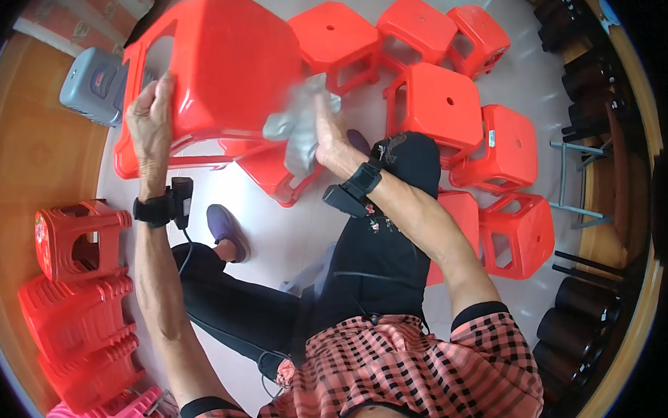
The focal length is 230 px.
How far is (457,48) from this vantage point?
0.850m

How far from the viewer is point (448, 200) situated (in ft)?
1.889

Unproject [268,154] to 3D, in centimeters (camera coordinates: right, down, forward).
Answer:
(-15.5, -12.9, 52.1)

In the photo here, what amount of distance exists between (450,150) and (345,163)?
23.85 inches

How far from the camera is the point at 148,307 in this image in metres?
0.194

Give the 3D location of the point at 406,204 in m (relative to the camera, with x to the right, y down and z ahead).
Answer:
(0.106, -0.006, 0.325)

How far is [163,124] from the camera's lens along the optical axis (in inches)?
7.38

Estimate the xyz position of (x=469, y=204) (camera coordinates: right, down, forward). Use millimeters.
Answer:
(382, -10, 565)

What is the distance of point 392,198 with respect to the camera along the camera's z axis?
1.087 ft

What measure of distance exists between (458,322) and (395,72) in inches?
35.44

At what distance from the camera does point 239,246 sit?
77.1 centimetres

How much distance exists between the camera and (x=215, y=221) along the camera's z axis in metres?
0.788

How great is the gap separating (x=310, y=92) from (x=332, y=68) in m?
0.370

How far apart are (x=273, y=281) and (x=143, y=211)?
684mm

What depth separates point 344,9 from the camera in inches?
22.42

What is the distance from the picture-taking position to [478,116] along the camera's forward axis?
59.1 cm

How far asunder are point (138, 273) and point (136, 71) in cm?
33.0

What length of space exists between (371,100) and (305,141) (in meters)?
0.653
